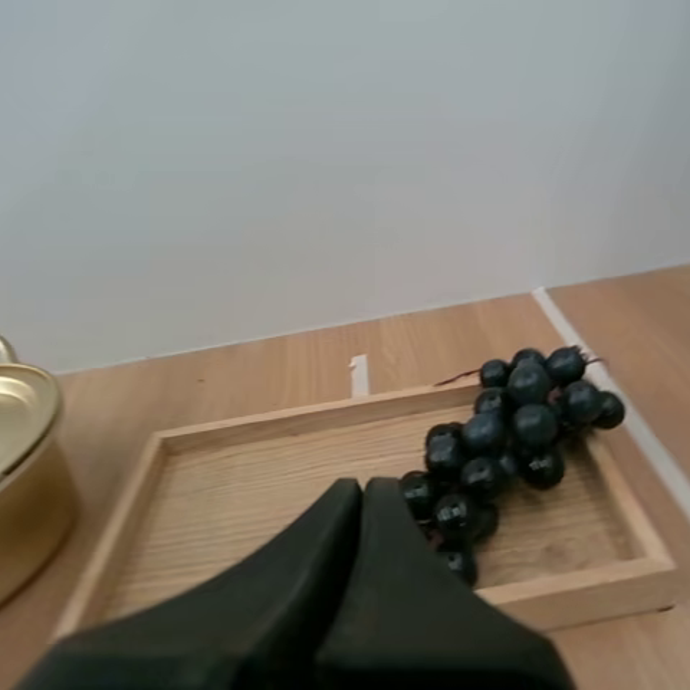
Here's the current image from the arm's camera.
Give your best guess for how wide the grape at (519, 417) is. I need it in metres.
0.020 meters
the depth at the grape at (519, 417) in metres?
0.259 meters
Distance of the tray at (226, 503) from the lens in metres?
0.309 meters
